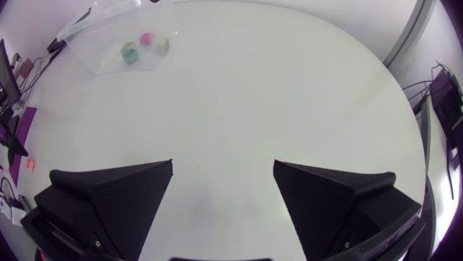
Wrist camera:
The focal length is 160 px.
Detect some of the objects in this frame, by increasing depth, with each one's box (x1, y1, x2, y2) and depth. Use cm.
- clear plastic bin: [58, 0, 174, 74]; 23.7 cm
- pink cube: [140, 32, 154, 45]; 27.5 cm
- teal cube: [123, 49, 139, 65]; 32.8 cm

